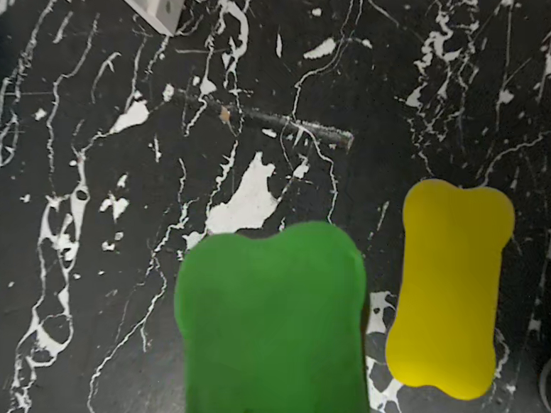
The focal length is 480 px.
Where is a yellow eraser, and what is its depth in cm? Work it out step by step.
Pixel: (459, 223)
Opposite edges: (401, 283), (497, 295)
Span in pixels = sqrt((497 - 401)^2 + (295 - 283)^2) = 97 px
Actual span: about 3.4 cm
Depth = focal length * actual span / span in pixels = 480 * 3.4 / 97 = 16.8 cm
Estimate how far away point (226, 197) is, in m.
0.22
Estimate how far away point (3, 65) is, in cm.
26.7
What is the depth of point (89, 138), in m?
0.25
